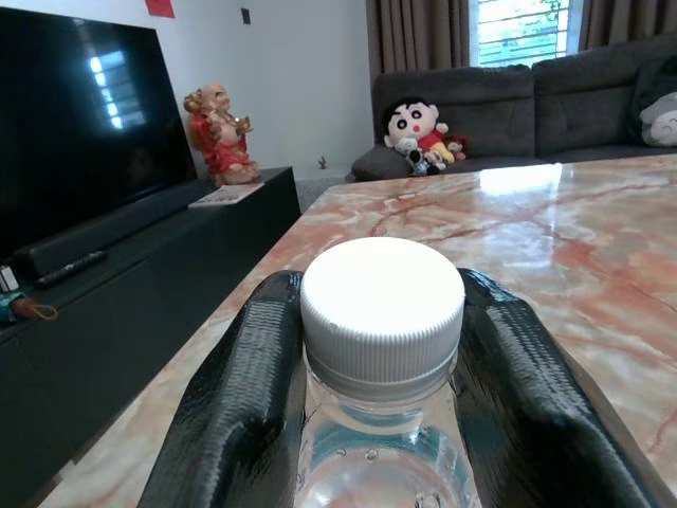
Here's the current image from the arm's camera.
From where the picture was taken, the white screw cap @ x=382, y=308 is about 73 mm away.
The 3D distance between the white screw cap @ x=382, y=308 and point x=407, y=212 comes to 603 mm.
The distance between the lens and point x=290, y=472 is 67 mm.
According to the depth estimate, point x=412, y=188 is 792 mm from the camera.
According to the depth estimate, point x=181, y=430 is 57 mm from the camera.
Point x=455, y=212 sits 629 mm from the camera.
